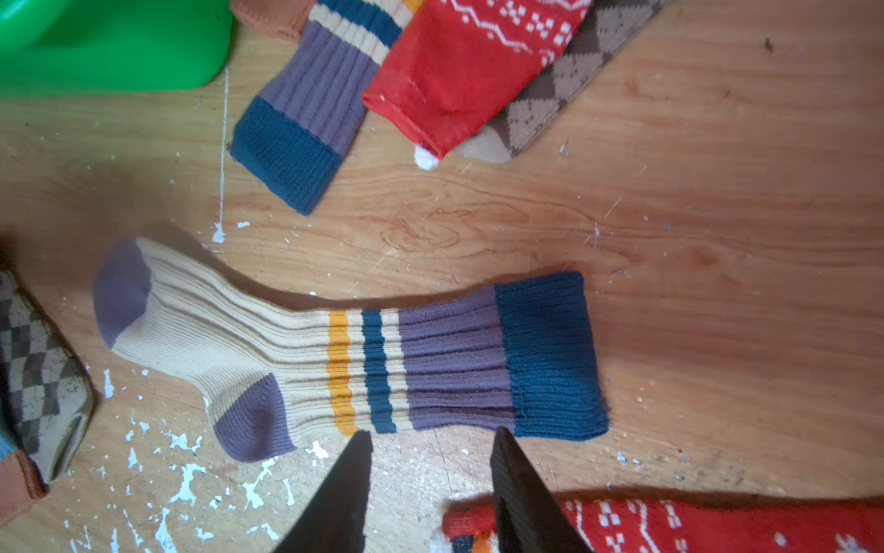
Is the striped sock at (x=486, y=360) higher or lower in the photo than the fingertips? higher
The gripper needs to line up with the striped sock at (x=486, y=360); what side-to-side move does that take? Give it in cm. right: 2.7 cm
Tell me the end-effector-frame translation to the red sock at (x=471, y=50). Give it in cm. right: 1.8 cm, then up: 11.1 cm, then forward: 12.8 cm
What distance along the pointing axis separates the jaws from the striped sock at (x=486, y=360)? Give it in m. around 0.062 m
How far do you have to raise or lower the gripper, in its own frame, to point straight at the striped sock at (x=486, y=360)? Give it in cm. down: 2.3 cm
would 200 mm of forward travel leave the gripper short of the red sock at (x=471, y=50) no
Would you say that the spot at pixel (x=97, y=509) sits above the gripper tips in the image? no
